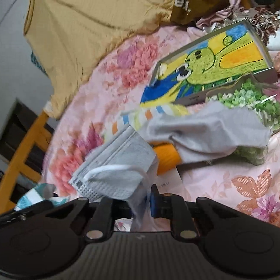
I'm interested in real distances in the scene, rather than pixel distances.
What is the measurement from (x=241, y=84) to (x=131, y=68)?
58.7 centimetres

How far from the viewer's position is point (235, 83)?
226mm

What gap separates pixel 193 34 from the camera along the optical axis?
534mm

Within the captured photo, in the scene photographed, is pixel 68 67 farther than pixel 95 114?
Yes

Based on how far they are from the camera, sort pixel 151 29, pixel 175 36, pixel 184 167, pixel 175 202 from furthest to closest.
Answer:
pixel 151 29 > pixel 175 36 > pixel 184 167 > pixel 175 202

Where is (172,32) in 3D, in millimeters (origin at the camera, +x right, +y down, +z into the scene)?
(152, -513, 626)

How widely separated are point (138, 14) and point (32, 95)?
133.0 cm

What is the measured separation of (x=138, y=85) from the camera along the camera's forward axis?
0.618 meters

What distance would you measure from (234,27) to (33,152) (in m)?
0.996

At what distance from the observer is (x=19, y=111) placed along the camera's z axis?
1.502 m

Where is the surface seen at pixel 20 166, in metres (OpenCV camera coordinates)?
(-0.534, 0.109, 0.564)

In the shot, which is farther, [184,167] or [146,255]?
[184,167]

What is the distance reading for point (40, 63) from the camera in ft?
3.475

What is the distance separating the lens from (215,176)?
0.719 feet

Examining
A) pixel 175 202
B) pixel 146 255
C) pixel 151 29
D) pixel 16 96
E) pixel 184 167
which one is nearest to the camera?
pixel 146 255

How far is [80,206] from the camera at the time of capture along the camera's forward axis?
7.8 centimetres

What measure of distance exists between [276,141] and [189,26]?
2.157 ft

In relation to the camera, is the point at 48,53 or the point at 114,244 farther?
the point at 48,53

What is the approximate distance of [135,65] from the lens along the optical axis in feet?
2.299

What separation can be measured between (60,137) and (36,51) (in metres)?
1.078

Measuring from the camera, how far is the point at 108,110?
0.580 meters

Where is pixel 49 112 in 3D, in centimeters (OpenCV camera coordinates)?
(-54.2, -17.5, 84.4)

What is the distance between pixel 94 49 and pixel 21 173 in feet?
2.561
